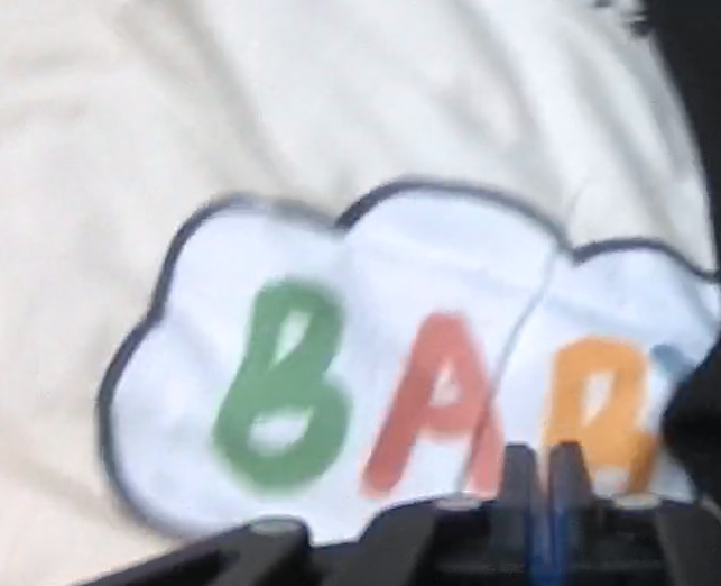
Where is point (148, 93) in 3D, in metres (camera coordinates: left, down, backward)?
(0.062, -0.055, -0.225)

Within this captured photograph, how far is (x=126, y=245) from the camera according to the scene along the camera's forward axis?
0.203 m

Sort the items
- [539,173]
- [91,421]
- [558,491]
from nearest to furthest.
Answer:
1. [558,491]
2. [91,421]
3. [539,173]

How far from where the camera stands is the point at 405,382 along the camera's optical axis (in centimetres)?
18.8

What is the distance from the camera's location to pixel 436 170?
0.711ft

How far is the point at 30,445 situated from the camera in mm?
176

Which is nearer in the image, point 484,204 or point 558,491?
point 558,491

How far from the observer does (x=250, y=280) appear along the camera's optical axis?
199mm

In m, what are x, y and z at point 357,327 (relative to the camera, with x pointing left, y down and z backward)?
(0.001, 0.008, -0.194)

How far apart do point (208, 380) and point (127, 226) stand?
0.157ft

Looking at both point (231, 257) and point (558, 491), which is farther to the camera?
point (231, 257)

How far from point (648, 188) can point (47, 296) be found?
0.162 meters

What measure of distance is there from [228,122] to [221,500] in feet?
0.337

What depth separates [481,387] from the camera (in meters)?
0.188

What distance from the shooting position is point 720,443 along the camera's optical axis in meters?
0.164

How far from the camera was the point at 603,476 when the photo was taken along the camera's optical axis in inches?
6.98

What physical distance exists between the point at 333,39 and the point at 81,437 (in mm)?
134

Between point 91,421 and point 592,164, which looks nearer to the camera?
point 91,421

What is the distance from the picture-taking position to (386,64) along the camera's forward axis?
0.234 meters

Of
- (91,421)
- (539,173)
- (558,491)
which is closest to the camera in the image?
(558,491)

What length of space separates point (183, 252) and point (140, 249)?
1.1cm

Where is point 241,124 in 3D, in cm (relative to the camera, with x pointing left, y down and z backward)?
(3.4, -4.5, -22.2)

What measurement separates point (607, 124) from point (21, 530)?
0.618 feet
